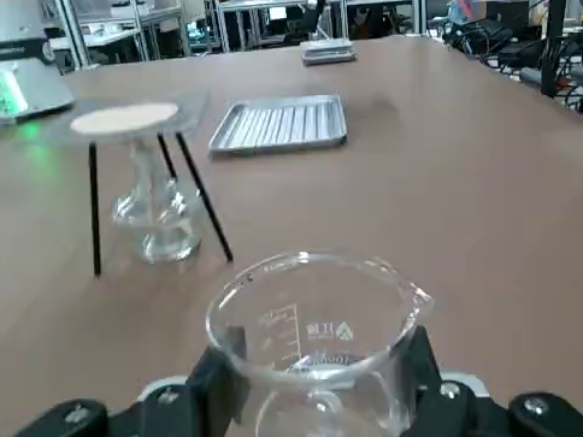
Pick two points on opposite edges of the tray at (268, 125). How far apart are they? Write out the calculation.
Physical size ≈ 20.1 cm
Edges: (215, 130), (345, 119)
Size in pixels = √((345 - 215)² + (130 - 119)²) = 130 px
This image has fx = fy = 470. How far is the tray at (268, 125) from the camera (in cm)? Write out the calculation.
Depth = focal length × physical size / size in pixels = 470 × 20.1 / 130 = 72.7 cm
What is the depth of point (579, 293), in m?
0.335
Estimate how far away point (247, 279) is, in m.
0.174
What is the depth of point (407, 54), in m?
1.297
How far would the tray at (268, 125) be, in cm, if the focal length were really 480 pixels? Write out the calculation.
Depth = focal length × physical size / size in pixels = 480 × 20.1 / 130 = 74.2 cm
